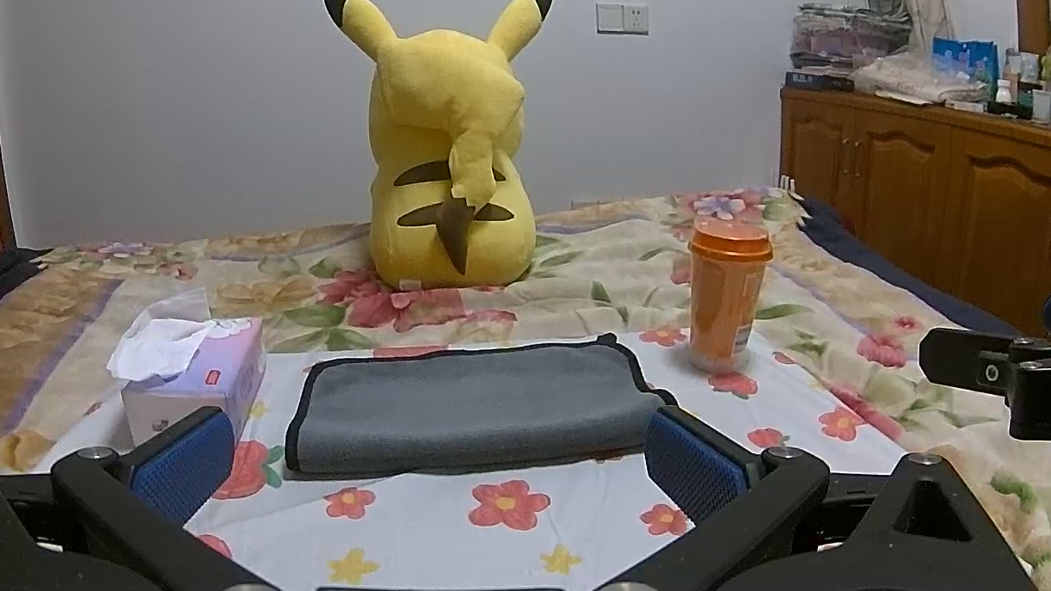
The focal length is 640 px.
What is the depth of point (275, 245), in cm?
107.1
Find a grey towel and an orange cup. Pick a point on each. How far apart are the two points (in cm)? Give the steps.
Grey towel: pixel (535, 404), depth ≈ 50.0 cm
Orange cup: pixel (731, 253), depth ≈ 52.6 cm
Gap across the image ≈ 21.8 cm
Depth gap = 52.6 - 50.0 = 2.6 cm
Straight-line distance = √(gap across the image² + depth gap²) = √(21.8² + 2.6²) = 22.0 cm
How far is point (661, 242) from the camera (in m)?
1.004
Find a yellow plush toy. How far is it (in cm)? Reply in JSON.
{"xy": [449, 202], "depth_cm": 80.4}
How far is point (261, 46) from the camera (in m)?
1.682
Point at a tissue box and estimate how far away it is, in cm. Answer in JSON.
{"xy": [224, 373], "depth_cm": 47.7}
